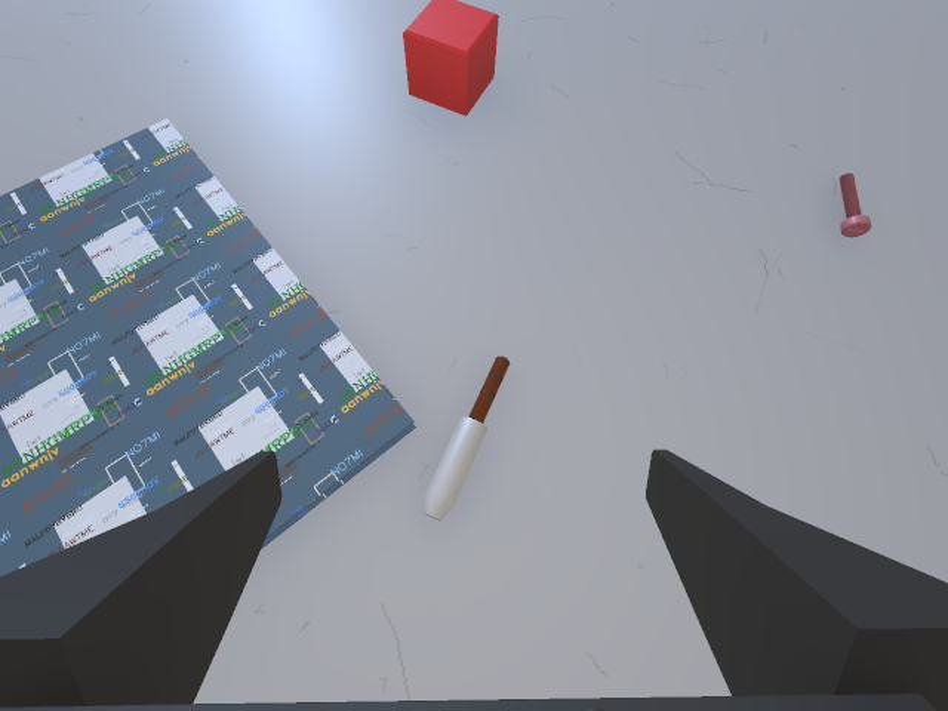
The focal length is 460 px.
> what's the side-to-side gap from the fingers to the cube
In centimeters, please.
Left by 0.6 centimetres
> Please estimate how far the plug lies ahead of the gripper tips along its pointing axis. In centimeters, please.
3.2 centimetres
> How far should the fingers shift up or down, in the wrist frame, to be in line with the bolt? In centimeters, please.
Up by 7.0 centimetres
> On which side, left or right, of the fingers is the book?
Left
